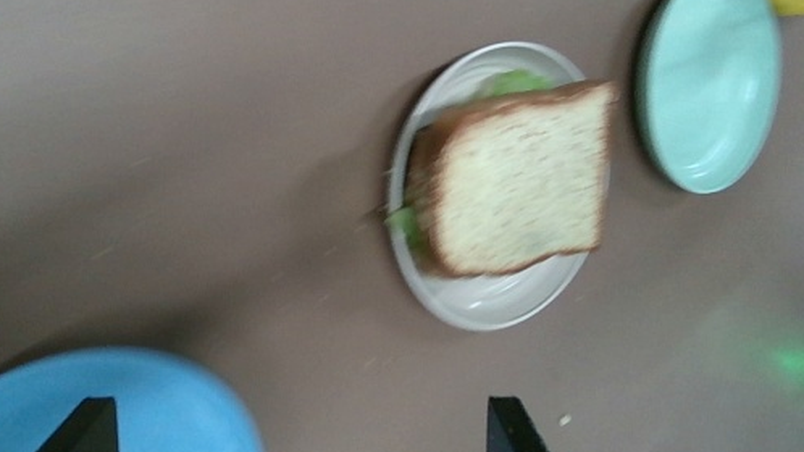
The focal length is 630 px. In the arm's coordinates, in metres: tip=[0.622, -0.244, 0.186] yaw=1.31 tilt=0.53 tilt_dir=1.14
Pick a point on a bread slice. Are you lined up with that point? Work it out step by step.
Bread slice: at (509, 170)
Going straight down, the gripper lands at: (140, 239)
Offset right in the image ≈ 0.207 m
Offset up in the image ≈ 0.023 m
Image right, in the arm's axes = (cos(yaw), sin(yaw)) = (cos(1.31), sin(1.31)) = (0.258, 0.966)
Image up, in the arm's axes = (-sin(yaw), cos(yaw)) = (-0.966, 0.258)
Move = offset right · image right + offset up · image up = 0.207 · (0.258, 0.966) + 0.023 · (-0.966, 0.258) = (0.031, 0.206) m
Goal = tip + move = (0.622, -0.244) + (0.031, 0.206) = (0.653, -0.038) m
Distance to move = √(0.031² + 0.206²) = 0.208 m
Lined up (within 0.02 m)? 0.208 ≥ 0.02, so no
